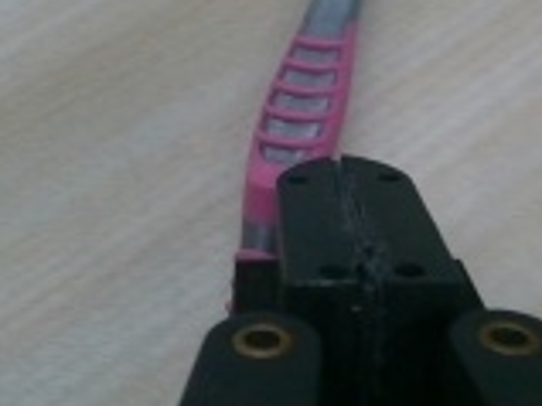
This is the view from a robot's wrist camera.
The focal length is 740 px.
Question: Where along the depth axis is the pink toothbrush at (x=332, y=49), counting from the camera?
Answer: From where the picture was taken, the pink toothbrush at (x=332, y=49) is about 11.8 cm away.

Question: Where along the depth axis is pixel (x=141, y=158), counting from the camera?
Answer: From where the picture was taken, pixel (x=141, y=158) is about 12.0 cm away.

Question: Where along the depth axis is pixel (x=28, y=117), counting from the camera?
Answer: From where the picture was taken, pixel (x=28, y=117) is about 12.3 cm away.

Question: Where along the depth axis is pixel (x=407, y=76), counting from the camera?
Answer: From where the picture was taken, pixel (x=407, y=76) is about 12.5 cm away.

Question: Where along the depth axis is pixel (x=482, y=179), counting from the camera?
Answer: From where the picture was taken, pixel (x=482, y=179) is about 11.8 cm away.

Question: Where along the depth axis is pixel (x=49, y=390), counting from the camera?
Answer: From where the picture was taken, pixel (x=49, y=390) is about 10.6 cm away.

